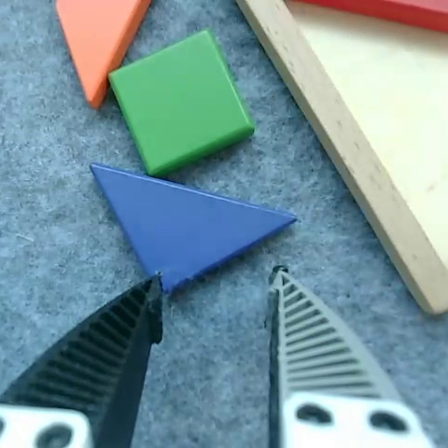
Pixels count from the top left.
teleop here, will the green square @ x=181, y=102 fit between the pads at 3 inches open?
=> yep
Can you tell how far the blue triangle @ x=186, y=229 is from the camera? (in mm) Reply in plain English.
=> The range from the camera to the blue triangle @ x=186, y=229 is 124 millimetres.
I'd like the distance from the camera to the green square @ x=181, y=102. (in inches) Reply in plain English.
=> Measured from the camera, the green square @ x=181, y=102 is 5.0 inches away.
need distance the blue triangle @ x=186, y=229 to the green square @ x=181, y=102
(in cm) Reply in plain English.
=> The distance separating the blue triangle @ x=186, y=229 and the green square @ x=181, y=102 is roughly 3.8 centimetres.
